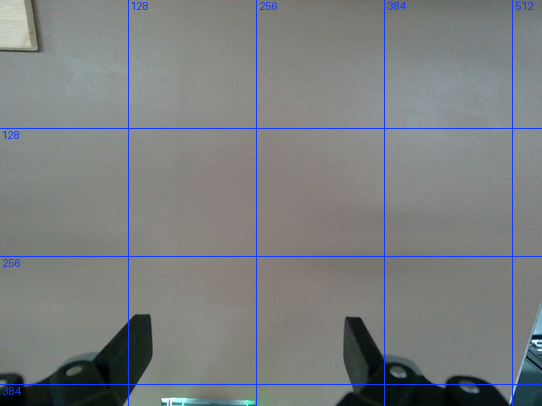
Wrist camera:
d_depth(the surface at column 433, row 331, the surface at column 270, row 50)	14.8 cm
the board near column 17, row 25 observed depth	49.0 cm
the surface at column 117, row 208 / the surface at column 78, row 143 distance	12.5 cm
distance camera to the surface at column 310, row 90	55.1 cm
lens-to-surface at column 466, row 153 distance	59.4 cm
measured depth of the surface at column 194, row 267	61.2 cm
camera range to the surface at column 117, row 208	57.7 cm
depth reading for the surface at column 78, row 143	54.7 cm
